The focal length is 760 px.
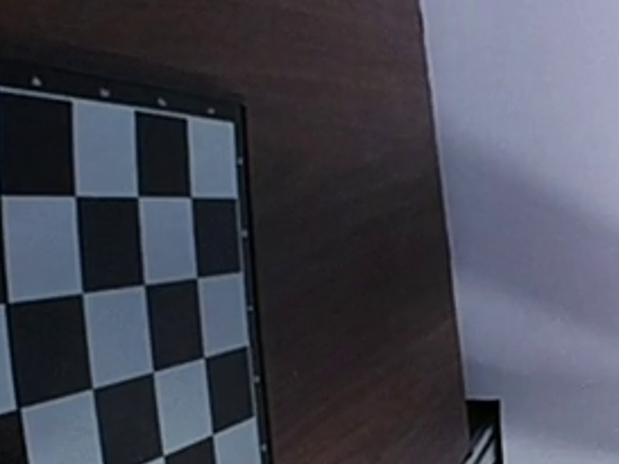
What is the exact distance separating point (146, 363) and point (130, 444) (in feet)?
0.098

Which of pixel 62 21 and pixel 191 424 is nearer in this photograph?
pixel 62 21

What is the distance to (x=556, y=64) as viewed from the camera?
610mm

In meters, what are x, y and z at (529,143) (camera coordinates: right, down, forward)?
(0.188, -0.076, 0.632)

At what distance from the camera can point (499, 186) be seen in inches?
25.63

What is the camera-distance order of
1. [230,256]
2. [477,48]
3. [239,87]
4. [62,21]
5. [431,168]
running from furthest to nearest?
[477,48], [431,168], [239,87], [230,256], [62,21]

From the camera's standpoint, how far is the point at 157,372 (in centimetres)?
27.3

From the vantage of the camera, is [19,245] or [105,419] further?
[105,419]

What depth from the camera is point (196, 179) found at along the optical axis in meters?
0.302

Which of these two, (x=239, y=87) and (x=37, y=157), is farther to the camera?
(x=239, y=87)

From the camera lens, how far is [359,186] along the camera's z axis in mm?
475

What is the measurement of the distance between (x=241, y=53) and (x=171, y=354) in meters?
0.158

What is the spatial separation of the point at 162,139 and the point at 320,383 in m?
0.187

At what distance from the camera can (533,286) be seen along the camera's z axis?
0.651 metres

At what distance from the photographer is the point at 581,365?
642 millimetres

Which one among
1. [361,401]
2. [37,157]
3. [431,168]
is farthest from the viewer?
[431,168]

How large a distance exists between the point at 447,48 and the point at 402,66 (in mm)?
120

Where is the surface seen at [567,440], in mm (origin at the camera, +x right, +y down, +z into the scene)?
(236, 195, 659)

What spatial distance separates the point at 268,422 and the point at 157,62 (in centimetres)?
16.4

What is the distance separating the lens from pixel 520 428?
67.9 centimetres

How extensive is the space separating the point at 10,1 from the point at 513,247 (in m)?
0.509

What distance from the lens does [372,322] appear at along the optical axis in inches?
18.88

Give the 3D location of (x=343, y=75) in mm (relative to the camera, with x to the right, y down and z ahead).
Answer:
(20, -97, 465)
